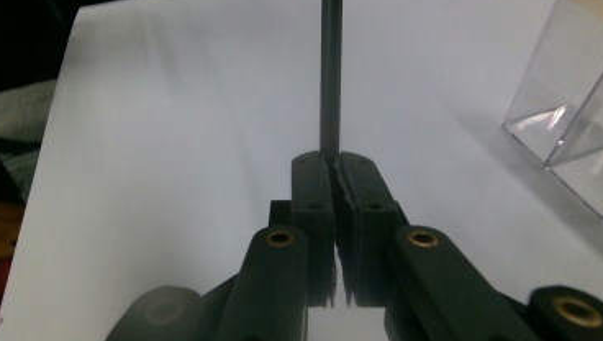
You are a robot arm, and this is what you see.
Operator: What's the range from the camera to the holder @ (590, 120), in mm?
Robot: 180
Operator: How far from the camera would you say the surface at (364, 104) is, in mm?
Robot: 273
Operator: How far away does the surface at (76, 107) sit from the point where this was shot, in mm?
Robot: 305
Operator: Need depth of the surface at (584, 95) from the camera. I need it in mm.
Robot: 180
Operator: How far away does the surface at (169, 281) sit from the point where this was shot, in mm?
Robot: 193
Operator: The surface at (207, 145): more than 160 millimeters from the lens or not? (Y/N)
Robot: Y
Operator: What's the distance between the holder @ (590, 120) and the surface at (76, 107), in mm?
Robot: 367
